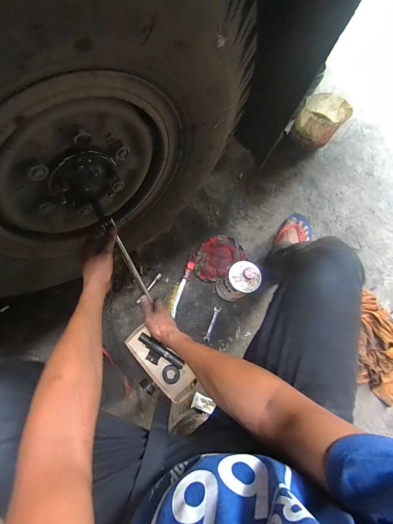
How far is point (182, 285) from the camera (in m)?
0.81
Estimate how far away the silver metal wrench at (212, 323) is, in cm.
78.5
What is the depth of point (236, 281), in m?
0.67
